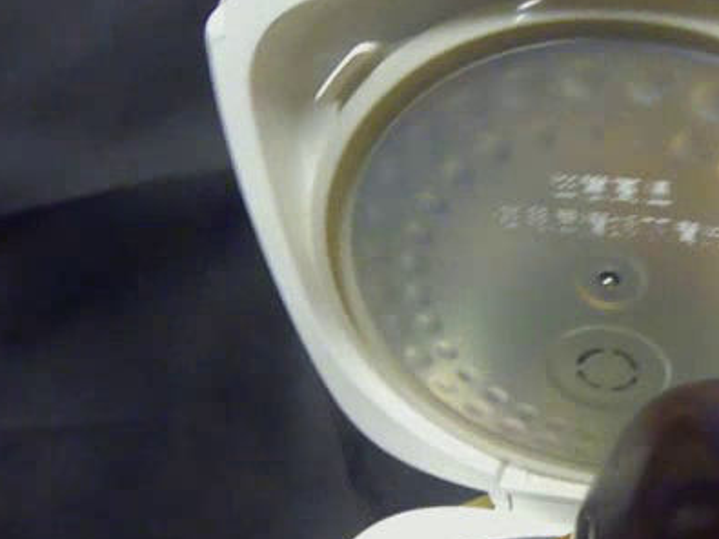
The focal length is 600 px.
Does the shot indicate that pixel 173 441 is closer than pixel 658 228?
No

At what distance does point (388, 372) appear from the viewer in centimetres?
22.3

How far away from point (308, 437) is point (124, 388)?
0.210 meters

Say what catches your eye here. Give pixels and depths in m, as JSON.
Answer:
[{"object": "lid", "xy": [641, 217], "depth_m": 0.134}]

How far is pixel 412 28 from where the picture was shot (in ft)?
0.436

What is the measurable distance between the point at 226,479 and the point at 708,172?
1.933ft

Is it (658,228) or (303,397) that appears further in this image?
(303,397)

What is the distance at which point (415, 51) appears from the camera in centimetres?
13.4

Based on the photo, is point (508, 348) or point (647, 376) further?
point (508, 348)

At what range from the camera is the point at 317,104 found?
0.517ft

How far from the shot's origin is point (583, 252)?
149mm

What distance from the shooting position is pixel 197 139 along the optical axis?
524mm

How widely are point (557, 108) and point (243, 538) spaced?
1.950 ft

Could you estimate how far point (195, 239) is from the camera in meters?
0.559

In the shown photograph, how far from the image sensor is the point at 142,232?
53.9 cm

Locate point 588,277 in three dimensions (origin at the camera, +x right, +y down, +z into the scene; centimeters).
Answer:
(6.3, 0.2, 15.3)

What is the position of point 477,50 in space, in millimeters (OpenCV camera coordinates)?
(24, -58, 127)
